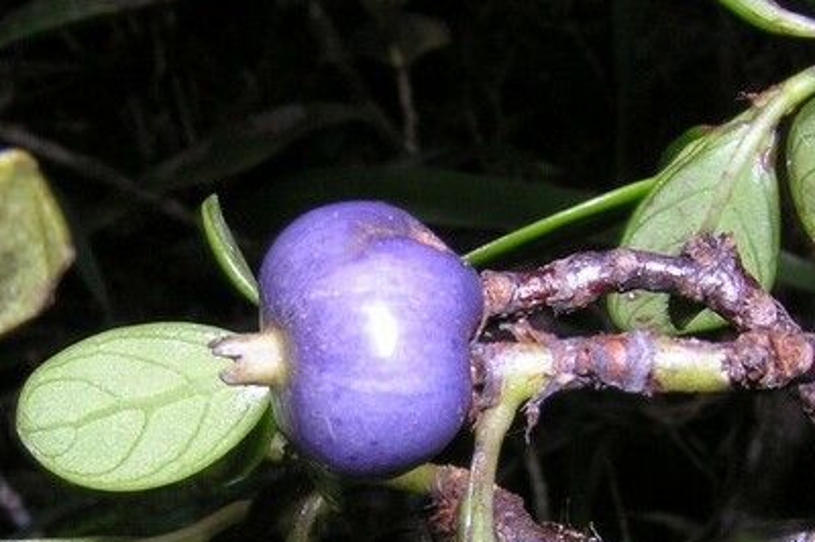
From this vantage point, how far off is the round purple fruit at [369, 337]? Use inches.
4
